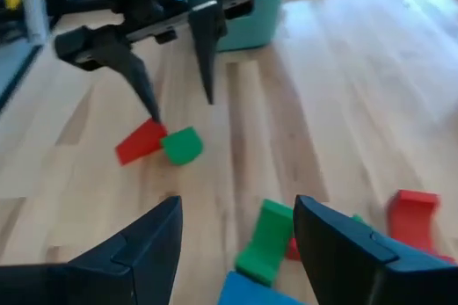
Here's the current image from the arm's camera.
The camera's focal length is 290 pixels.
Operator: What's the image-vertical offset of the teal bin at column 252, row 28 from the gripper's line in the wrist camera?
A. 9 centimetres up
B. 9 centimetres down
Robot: A
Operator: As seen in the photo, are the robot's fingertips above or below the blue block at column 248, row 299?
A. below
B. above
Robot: B
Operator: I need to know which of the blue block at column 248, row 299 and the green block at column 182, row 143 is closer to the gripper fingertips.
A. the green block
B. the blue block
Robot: B
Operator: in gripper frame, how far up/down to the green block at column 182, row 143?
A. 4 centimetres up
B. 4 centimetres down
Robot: B
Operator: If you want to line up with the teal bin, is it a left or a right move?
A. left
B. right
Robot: B
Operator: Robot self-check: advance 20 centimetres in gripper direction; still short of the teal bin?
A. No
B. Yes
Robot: B
